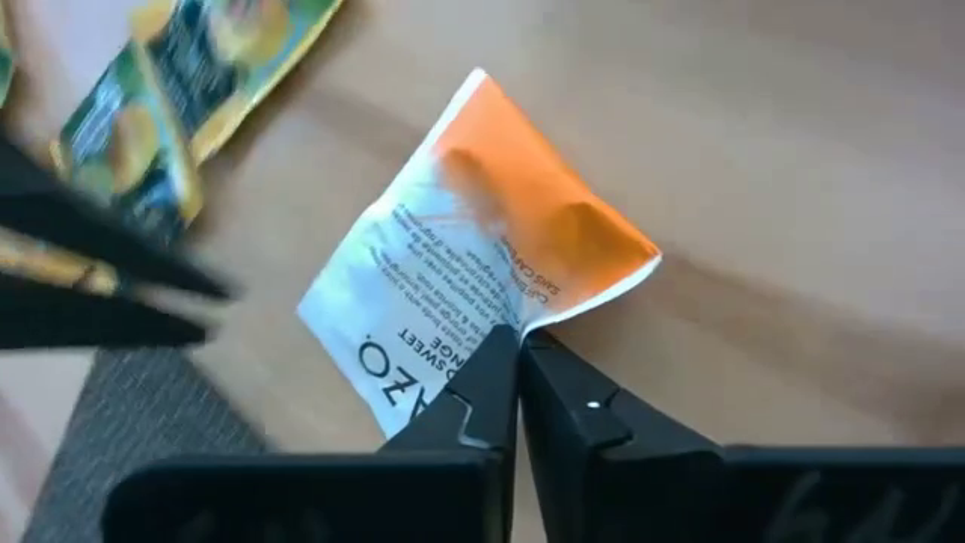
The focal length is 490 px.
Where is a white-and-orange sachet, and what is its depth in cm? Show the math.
Position in the image: (474, 248)
Opposite edges: (349, 380), (568, 166)
Size in pixels = sqrt((568 - 349)^2 + (380 - 166)^2) = 306 px
Physical size ≈ 7.8 cm
Depth = focal length * physical size / size in pixels = 490 * 7.8 / 306 = 12.5 cm
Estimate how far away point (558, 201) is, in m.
0.106
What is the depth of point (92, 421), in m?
0.182
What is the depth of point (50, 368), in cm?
19.6
